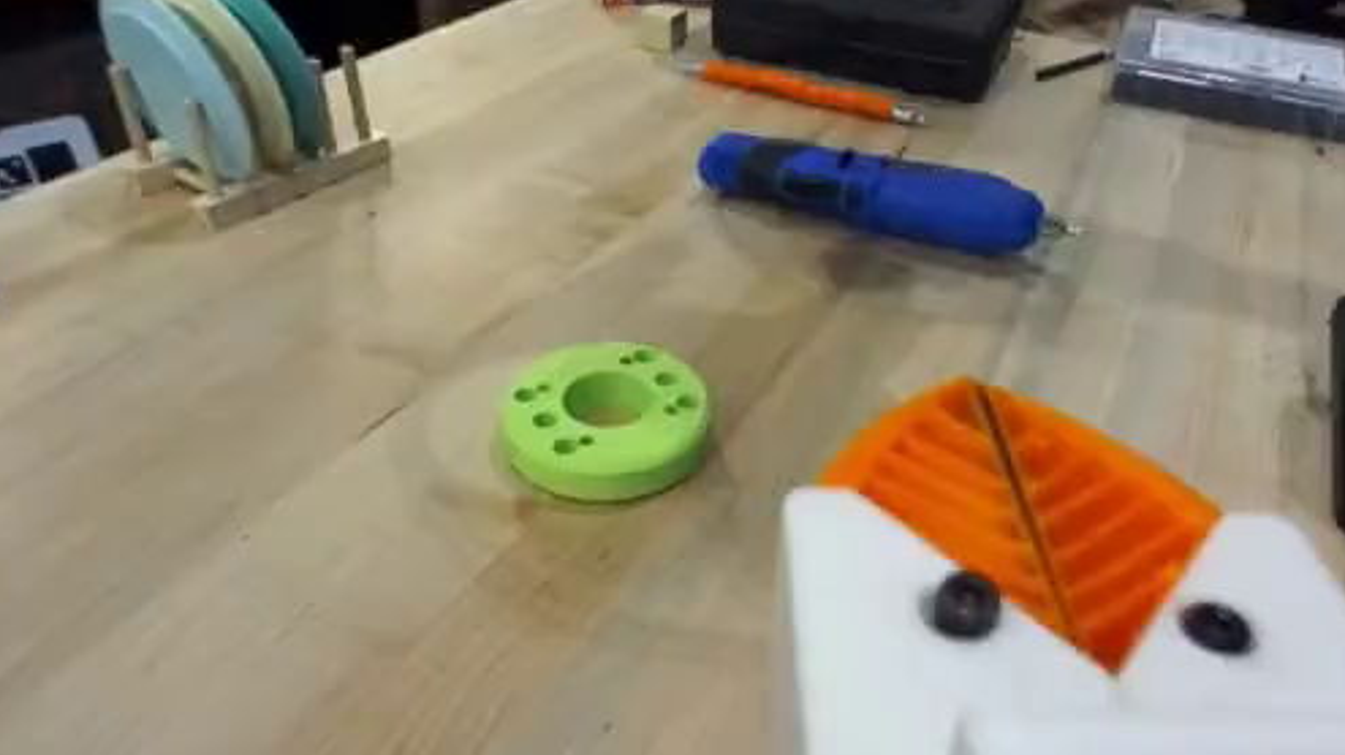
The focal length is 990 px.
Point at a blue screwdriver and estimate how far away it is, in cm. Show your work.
Pixel: (922, 202)
Endpoints: (703, 155), (1040, 226)
Size in pixels = √((1040 - 703)² + (226 - 155)²) = 344 px
True size ≈ 20.3 cm
Depth = focal length · true size / size in pixels = 990 · 20.3 / 344 = 58.4 cm
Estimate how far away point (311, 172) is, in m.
0.590
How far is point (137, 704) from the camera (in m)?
0.315
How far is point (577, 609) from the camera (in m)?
0.356
